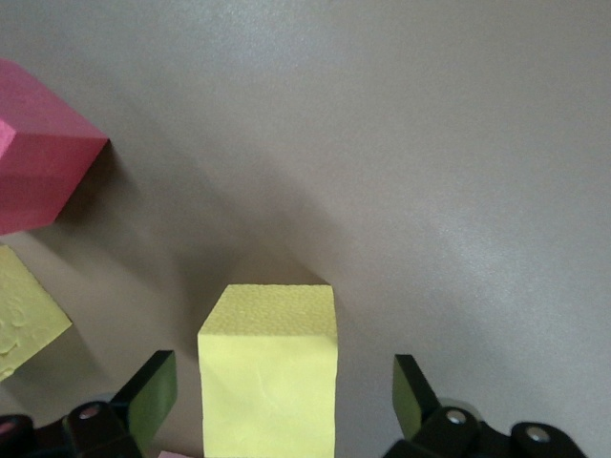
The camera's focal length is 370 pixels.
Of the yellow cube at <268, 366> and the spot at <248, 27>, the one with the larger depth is the spot at <248, 27>.
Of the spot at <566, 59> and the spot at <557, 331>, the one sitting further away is the spot at <557, 331>.
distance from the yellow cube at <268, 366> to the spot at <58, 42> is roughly nineteen centimetres
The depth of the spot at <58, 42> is eighteen centimetres.
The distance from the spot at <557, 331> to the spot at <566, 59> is fifteen centimetres.
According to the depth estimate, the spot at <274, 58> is eighteen centimetres from the camera.
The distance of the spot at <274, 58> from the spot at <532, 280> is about eighteen centimetres.
